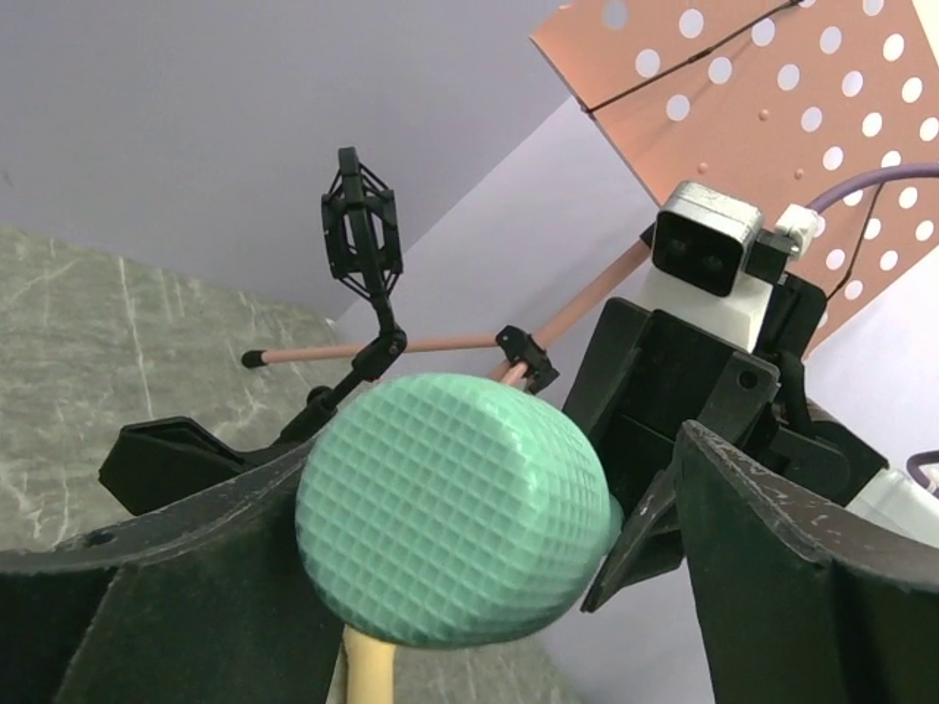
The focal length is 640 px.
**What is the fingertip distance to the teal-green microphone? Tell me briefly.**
Approximately 6.7 cm.

